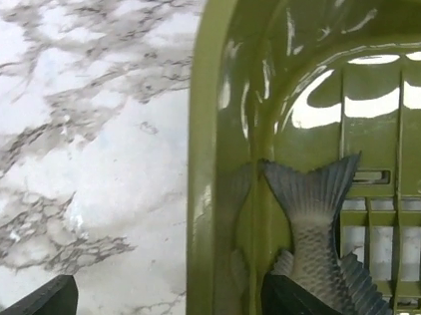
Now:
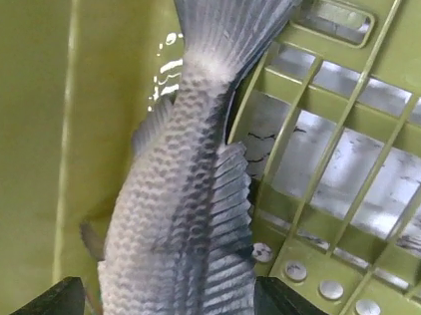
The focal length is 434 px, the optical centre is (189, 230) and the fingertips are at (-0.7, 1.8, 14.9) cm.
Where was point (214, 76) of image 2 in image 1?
[321, 222]
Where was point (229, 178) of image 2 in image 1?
[354, 276]
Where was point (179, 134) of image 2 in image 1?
[311, 262]
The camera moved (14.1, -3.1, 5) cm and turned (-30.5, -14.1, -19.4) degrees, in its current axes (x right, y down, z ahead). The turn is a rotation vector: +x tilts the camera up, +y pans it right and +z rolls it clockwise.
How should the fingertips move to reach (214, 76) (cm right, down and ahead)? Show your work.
In image 1: (321, 222)
Lens distortion: small
Corrected for the turn = (321, 222) rotated by (30.5, 14.1, 19.4) degrees = (521, 34)
Disparity in x = 521 - 214 = 307 px
Pixels from centre = 521 - 189 = 332 px
Depth = (focal length * move right - pixels from centre * move ahead) / disparity = (434 * 14.1 - 332 * 5) / 307 = (6119.4 - 1660) / 307 = 4459.4 / 307 = 14.5 cm
Right of the camera = (x - centre x) * depth / focal length = (214 - 189) * 14.5 / 434 = 0.8 cm
Down from the camera = (y - centre y) * depth / focal length = (76 - 230) * 14.5 / 434 = -5.1 cm
Offset = (right, down, depth) - fingertips = (0.8, -5.1, 14.5) - (-0.7, 1.8, 14.9) = (1.5, -6.9, -0.4) cm
Between the fingers? no
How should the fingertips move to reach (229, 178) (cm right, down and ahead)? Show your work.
In image 1: (354, 276)
Lens distortion: small
Corrected for the turn = (354, 276) rotated by (30.5, 14.1, 19.4) degrees = (519, 114)
Disparity in x = 519 - 229 = 290 px
Pixels from centre = 519 - 189 = 330 px
Depth = (focal length * move right - pixels from centre * move ahead) / disparity = (434 * 14.1 - 330 * 5) / 290 = (6119.4 - 1650) / 290 = 4469.4 / 290 = 15.4 cm
Right of the camera = (x - centre x) * depth / focal length = (229 - 189) * 15.4 / 434 = 1.4 cm
Down from the camera = (y - centre y) * depth / focal length = (178 - 230) * 15.4 / 434 = -1.8 cm
Offset = (right, down, depth) - fingertips = (1.4, -1.8, 15.4) - (-0.7, 1.8, 14.9) = (2.1, -3.6, 0.5) cm
Between the fingers? no
